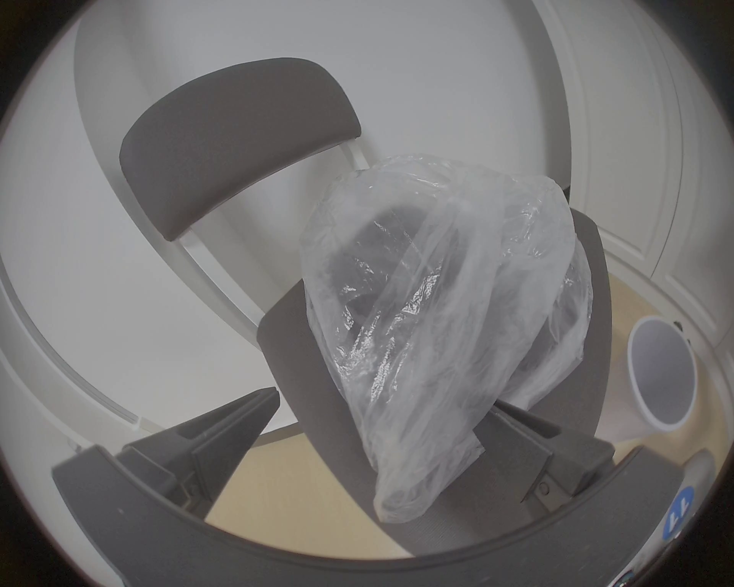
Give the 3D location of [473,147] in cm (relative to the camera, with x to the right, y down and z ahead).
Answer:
(34.7, -47.6, 49.6)

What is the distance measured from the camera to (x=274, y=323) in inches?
10.02

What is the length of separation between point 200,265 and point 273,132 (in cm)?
21.5

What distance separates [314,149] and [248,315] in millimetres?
285

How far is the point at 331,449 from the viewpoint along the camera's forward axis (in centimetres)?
11.2

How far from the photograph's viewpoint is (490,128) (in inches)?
18.42

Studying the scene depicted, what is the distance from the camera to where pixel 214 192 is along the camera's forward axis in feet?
0.633

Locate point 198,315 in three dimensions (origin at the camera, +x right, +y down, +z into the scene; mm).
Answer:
(-260, 32, 246)

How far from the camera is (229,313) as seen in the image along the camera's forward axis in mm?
283

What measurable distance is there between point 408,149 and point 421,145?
0.147ft

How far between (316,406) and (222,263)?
9.68 inches

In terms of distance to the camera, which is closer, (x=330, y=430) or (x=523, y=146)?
(x=330, y=430)

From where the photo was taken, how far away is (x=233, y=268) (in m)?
0.289

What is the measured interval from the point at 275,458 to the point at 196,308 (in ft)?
1.942

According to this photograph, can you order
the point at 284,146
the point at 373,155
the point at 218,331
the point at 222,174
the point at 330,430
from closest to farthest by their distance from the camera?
the point at 330,430 → the point at 222,174 → the point at 284,146 → the point at 218,331 → the point at 373,155

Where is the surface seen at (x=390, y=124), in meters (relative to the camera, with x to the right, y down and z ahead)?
(0.062, -0.440, 0.410)

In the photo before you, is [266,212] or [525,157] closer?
[266,212]

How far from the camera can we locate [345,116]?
28.4 centimetres

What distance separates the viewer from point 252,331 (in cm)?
32.0

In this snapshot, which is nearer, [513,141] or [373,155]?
[373,155]

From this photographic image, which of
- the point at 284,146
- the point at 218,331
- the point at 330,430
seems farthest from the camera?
the point at 218,331

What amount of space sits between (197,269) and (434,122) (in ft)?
2.178

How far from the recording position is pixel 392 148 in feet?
1.469
